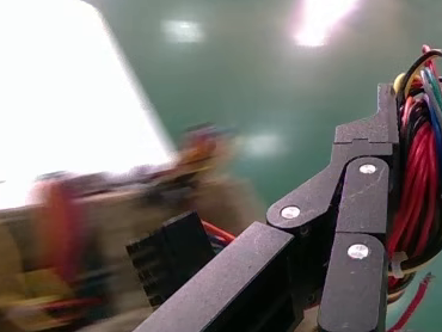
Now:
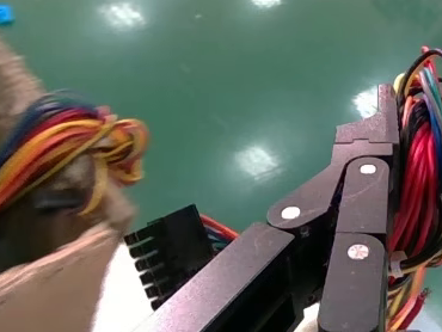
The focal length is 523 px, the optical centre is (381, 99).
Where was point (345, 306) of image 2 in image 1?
on the gripper
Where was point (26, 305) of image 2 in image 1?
out of view
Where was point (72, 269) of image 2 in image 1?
out of view
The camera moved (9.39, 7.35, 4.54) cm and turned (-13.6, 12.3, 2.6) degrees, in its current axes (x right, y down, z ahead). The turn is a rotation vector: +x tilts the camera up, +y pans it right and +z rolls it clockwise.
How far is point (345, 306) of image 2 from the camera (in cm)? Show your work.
In image 1: it moves with the camera, so can't triangulate
Depth by eye ≈ 7.9 cm
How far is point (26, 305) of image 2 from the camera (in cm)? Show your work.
In image 1: out of view, so can't triangulate
Depth by eye ≈ 25.7 cm
